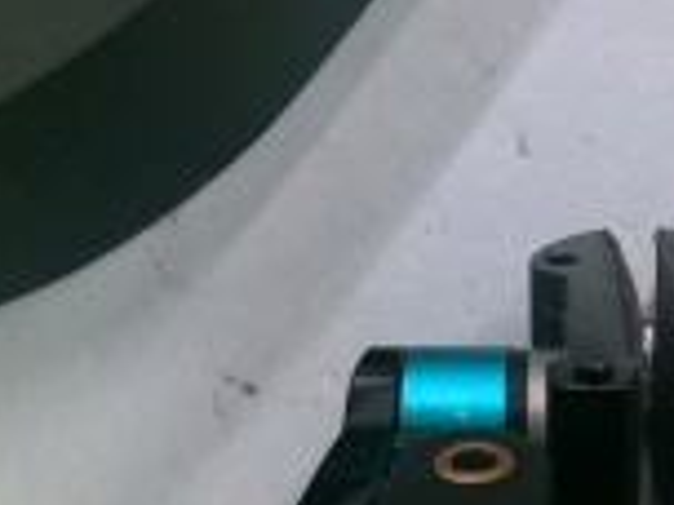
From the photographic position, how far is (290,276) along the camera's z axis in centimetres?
12.4

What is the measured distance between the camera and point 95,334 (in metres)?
0.13

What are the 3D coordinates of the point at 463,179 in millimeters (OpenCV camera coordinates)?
(17, -9, 125)

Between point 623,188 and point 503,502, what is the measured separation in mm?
64

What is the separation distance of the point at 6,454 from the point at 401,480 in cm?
6.6

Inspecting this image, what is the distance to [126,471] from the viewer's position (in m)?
0.12

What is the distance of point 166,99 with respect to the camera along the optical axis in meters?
0.12

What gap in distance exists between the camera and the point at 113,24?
0.11 metres

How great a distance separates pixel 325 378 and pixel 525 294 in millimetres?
26

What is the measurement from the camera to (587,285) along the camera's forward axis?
89 millimetres

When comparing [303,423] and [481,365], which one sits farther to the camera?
[303,423]

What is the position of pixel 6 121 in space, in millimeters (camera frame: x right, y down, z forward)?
(-33, -13, 109)

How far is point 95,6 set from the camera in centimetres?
15.1

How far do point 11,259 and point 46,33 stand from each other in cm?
4.1

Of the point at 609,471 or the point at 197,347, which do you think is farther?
the point at 197,347

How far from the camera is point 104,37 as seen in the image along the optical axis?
10.8 centimetres

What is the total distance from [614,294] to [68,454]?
0.222 ft

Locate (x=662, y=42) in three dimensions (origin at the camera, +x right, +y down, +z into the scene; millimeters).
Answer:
(45, -29, 128)

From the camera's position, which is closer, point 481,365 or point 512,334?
point 481,365

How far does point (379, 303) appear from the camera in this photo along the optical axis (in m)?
0.12
